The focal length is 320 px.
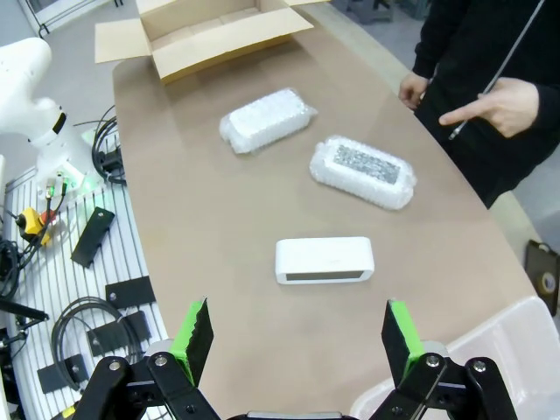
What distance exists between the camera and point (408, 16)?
234.3 cm

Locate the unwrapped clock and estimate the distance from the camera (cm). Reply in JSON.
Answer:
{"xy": [325, 260], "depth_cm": 41.6}

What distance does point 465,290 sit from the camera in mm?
454

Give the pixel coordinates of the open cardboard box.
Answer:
(206, 31)

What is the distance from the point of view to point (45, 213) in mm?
673

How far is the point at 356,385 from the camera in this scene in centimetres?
40.3

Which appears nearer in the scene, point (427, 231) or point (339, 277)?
point (339, 277)

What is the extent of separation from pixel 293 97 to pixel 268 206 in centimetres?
22.1

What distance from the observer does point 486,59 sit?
0.47 meters

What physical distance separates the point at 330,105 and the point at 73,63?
285.4cm

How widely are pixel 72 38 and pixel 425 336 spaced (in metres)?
3.88

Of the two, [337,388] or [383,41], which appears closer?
[337,388]

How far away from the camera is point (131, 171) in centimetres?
58.7

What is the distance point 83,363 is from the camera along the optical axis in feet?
1.78

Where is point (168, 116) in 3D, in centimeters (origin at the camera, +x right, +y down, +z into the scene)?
(-24.6, -22.1, 64.6)

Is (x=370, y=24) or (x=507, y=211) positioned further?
(x=370, y=24)

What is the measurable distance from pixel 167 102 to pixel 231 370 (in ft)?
1.89

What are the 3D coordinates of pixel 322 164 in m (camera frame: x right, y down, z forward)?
(0.070, -0.086, 0.515)

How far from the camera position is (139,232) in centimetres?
52.5
